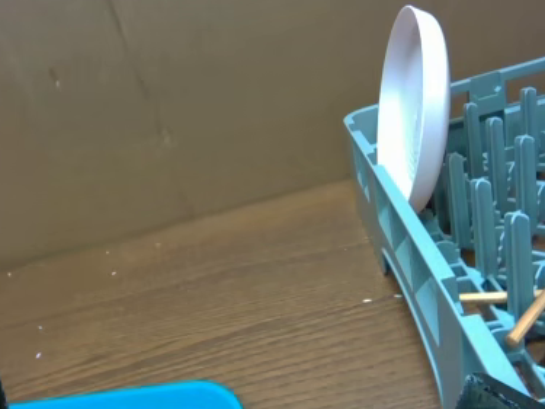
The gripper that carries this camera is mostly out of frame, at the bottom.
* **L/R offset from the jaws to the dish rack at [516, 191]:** 9.3 inches right
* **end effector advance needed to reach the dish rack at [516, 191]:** 11.6 inches
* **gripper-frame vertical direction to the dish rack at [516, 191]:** down
